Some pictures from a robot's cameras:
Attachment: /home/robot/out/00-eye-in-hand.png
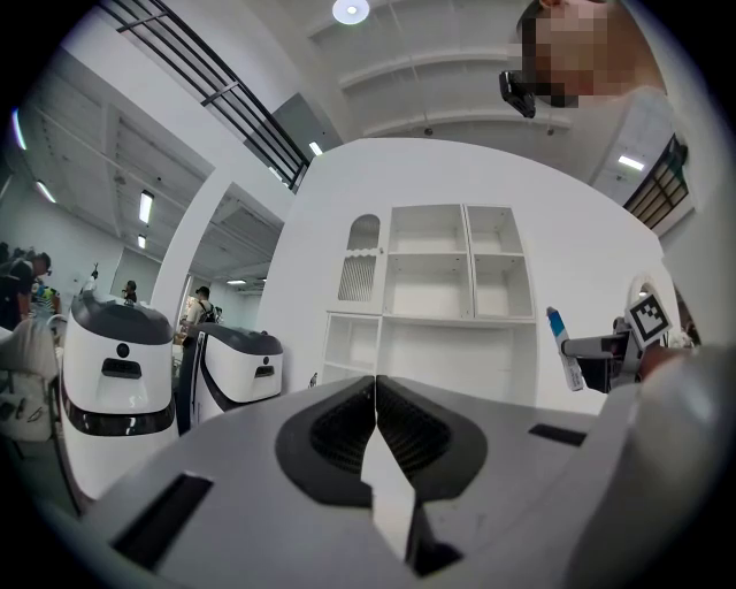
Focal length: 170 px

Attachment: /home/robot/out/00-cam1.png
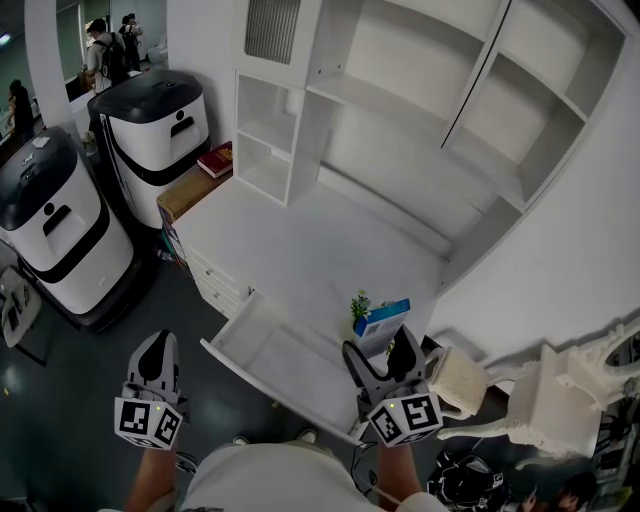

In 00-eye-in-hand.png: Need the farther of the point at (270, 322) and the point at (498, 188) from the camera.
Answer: point at (270, 322)
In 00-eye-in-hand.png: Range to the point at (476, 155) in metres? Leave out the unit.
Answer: 1.24
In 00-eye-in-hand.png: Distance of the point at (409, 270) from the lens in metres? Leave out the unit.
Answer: 1.03
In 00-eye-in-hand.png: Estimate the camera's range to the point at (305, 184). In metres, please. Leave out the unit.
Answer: 2.07
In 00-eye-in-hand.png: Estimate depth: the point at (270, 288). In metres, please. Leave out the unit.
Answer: 1.65
